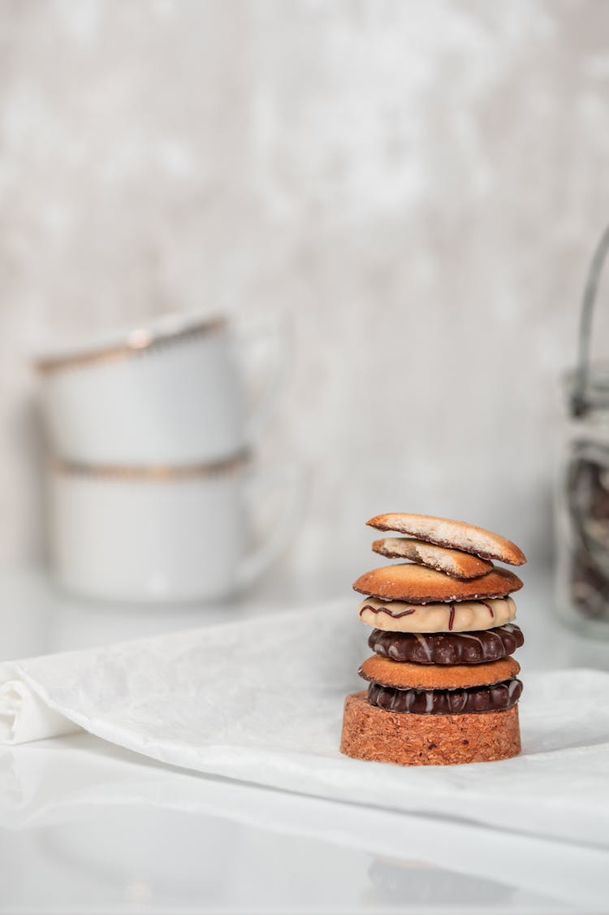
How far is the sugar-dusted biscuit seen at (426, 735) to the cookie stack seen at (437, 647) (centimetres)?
3.0
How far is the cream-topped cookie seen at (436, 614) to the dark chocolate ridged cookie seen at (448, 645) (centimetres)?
1.2
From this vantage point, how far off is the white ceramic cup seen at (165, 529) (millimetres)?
895
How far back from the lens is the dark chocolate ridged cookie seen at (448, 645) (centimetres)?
61.2
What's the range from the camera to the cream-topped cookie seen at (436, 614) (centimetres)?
60.9
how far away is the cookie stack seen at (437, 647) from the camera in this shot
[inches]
24.1
